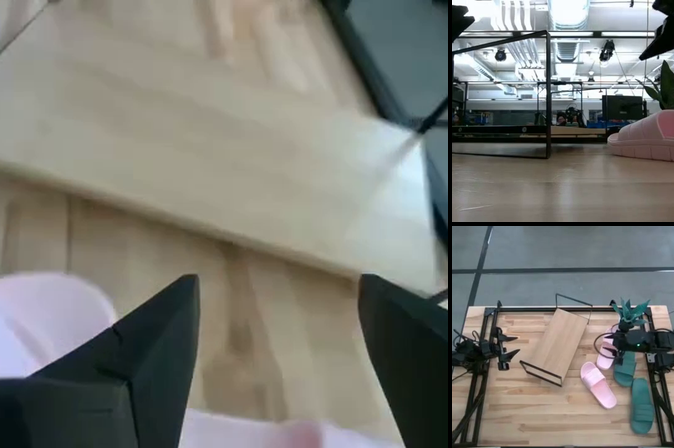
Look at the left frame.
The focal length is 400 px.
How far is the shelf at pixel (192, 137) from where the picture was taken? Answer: 34.5 centimetres.
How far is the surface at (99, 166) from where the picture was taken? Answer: 30.4 centimetres.
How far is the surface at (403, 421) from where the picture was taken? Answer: 8.2 centimetres.
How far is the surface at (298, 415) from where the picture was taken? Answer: 28.5 centimetres.
